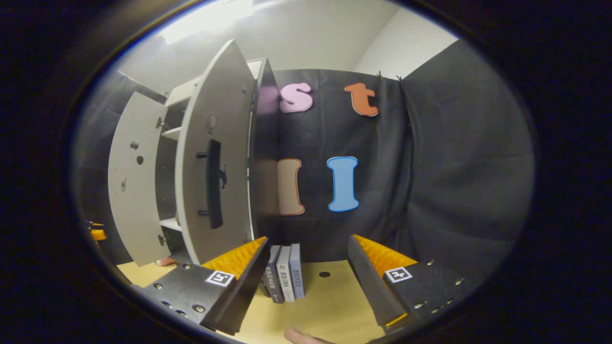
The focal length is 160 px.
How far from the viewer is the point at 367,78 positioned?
29.48 inches

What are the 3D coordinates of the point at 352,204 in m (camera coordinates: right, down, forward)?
(0.234, 0.166, 0.738)

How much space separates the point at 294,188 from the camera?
28.74 inches

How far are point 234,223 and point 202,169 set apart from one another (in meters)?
0.162

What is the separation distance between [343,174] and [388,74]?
1055mm

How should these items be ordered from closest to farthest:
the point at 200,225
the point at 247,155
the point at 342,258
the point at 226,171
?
the point at 200,225, the point at 226,171, the point at 247,155, the point at 342,258

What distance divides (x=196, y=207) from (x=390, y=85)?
1173 mm

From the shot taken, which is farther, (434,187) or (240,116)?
(434,187)

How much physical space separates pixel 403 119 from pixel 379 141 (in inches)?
9.79

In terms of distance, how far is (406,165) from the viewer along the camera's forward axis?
0.724 meters

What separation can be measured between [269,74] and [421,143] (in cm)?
85.4

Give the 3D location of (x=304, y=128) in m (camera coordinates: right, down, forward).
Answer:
(-0.011, -0.265, 0.731)

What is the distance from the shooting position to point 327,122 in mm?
734

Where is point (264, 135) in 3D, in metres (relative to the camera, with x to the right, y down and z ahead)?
(-0.146, -0.156, 0.496)

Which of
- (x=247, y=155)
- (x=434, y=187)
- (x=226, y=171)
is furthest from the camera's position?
(x=434, y=187)

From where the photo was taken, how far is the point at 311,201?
737mm

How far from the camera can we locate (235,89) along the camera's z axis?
0.285m

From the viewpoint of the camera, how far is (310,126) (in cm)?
73.2

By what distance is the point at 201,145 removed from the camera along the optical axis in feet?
0.639

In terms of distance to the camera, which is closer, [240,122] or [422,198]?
[240,122]

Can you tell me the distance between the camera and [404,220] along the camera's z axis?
28.96 inches

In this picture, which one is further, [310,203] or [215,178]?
[310,203]

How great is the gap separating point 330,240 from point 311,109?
796mm
